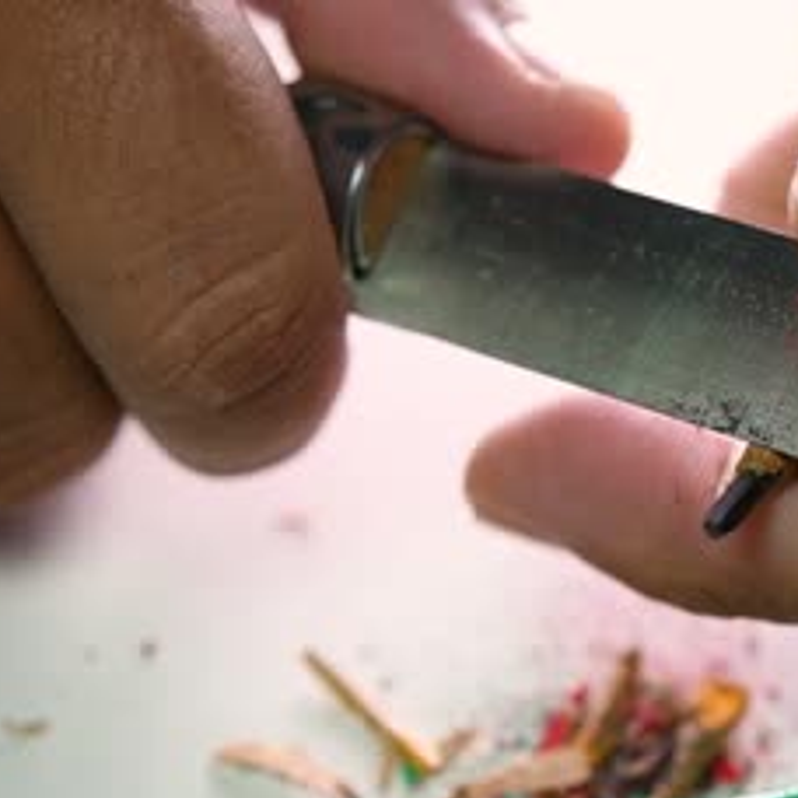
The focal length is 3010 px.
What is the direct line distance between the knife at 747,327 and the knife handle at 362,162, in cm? 4.7
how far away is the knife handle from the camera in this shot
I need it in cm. 29.2
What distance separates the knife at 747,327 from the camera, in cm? 26.8
